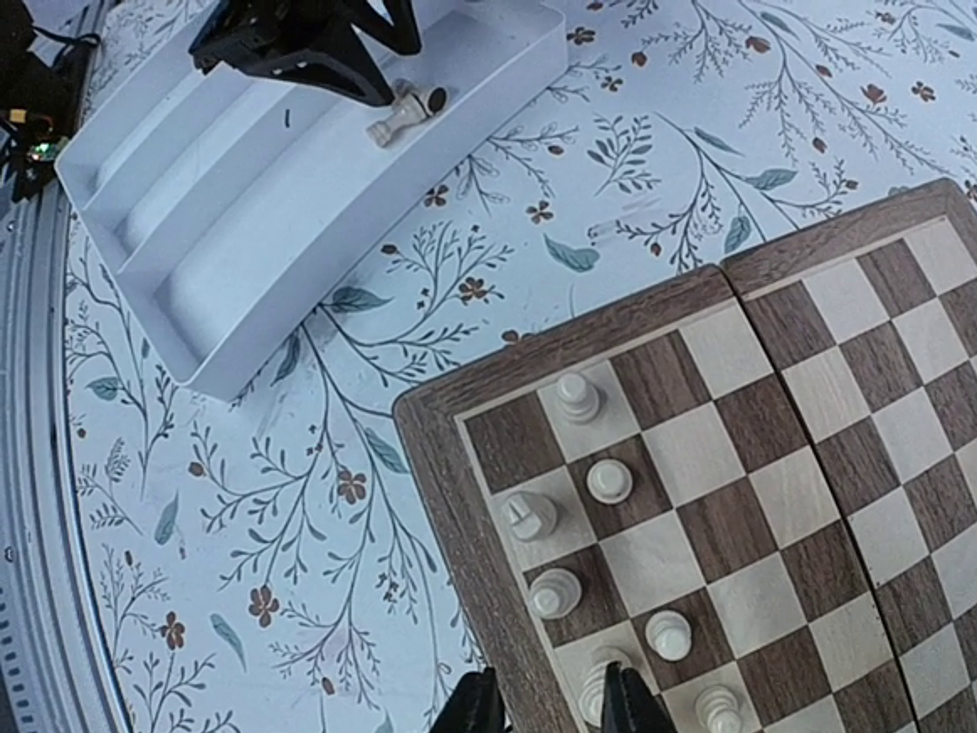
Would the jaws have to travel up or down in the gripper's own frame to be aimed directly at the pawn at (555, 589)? Down
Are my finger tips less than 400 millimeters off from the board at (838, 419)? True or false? True
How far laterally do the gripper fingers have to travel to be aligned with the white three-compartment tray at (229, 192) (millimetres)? Left: 178 millimeters
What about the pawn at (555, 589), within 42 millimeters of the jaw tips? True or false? False
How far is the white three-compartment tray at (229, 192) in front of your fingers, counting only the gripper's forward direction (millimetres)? 243 millimeters
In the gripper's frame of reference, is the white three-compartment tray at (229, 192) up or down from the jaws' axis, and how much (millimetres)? Up: 75 millimeters
